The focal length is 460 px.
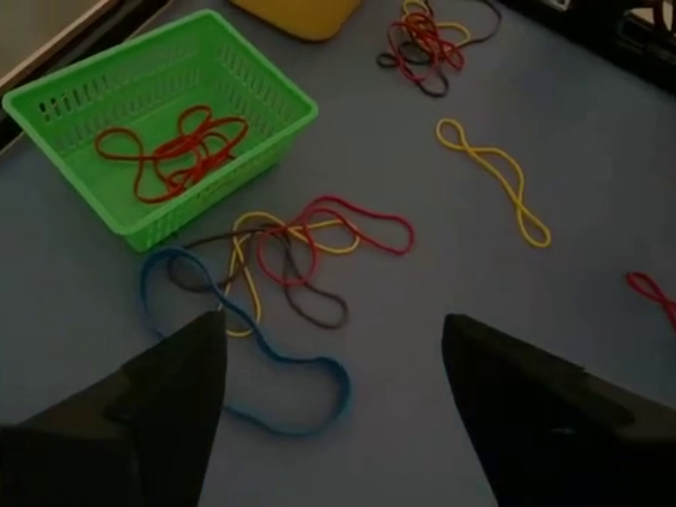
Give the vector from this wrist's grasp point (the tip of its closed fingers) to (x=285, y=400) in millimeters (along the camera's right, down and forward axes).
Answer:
(-32, 67, 157)

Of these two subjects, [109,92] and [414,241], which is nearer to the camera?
[109,92]

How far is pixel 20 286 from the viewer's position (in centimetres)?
24.8

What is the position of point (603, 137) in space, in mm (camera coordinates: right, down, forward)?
(258, -113, 467)

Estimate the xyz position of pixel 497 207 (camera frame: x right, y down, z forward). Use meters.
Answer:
(0.129, -0.037, 0.385)

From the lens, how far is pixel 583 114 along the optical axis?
0.474 m

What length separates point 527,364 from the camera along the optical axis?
3.19 inches

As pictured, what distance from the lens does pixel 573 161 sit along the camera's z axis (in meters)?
0.438

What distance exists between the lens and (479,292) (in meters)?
0.342

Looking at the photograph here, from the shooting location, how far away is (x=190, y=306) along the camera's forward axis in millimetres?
274

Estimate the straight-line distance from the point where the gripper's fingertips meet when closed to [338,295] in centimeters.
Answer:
19.8

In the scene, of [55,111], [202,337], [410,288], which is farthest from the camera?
[410,288]

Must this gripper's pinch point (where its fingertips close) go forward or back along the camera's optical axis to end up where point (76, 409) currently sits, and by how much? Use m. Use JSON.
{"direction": "back", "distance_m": 0.050}

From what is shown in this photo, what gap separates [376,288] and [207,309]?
0.115 m

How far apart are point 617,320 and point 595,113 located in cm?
22.6

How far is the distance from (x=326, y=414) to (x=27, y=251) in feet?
0.671

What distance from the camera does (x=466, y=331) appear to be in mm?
98

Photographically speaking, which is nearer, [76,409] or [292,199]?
[76,409]

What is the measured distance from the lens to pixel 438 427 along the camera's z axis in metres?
0.288

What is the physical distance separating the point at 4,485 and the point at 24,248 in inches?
10.87

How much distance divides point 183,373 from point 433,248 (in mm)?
291

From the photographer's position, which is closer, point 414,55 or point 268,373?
point 268,373

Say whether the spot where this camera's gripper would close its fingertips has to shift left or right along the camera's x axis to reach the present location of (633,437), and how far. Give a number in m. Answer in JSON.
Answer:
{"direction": "right", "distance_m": 0.036}

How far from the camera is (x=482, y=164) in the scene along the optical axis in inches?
15.81

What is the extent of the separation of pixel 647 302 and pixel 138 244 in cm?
38.9

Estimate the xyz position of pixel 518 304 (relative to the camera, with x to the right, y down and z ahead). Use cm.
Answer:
(13.2, 3.8, 34.8)

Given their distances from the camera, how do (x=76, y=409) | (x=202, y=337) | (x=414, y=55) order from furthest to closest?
1. (x=414, y=55)
2. (x=202, y=337)
3. (x=76, y=409)
